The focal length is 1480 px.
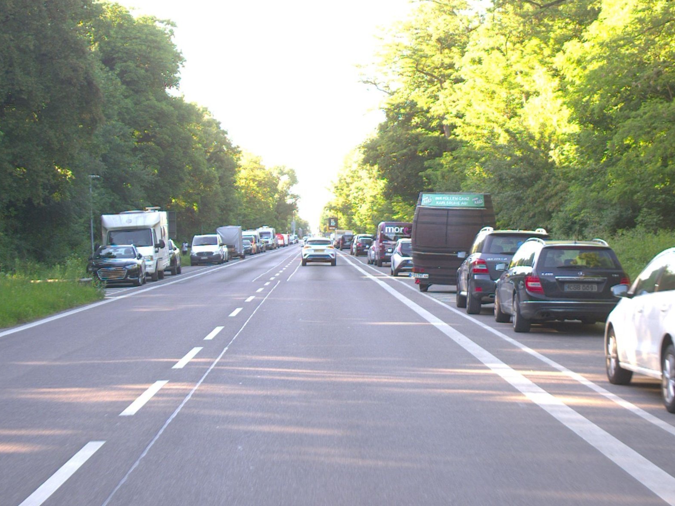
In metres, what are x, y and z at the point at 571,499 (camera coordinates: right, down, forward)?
(1.37, 1.43, 8.63)

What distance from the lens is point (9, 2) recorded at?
4882cm

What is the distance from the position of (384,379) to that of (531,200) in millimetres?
53215

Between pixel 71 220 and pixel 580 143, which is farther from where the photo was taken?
pixel 71 220

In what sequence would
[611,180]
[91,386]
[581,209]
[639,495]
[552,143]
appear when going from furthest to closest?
[552,143], [581,209], [611,180], [91,386], [639,495]

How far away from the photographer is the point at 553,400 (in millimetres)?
13724

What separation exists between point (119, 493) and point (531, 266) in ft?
52.3

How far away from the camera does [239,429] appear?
11589 mm

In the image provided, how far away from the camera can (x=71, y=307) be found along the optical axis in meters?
31.6

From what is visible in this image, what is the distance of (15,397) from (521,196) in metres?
54.4

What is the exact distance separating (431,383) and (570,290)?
24.6 ft

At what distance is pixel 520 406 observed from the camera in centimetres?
1332

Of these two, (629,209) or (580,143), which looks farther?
(580,143)

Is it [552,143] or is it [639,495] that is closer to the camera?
[639,495]

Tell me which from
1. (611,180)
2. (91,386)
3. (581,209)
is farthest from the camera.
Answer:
(581,209)

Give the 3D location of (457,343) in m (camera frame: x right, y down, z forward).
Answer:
(1.65, 1.25, 20.41)

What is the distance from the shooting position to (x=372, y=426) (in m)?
11.8

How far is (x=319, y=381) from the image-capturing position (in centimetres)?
1536

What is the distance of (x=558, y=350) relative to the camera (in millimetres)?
19745

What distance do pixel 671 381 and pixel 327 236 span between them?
64.2 m

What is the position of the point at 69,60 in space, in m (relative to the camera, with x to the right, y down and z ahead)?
(-9.11, -6.52, 50.16)

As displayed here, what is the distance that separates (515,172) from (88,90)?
82.4ft

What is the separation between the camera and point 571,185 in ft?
207
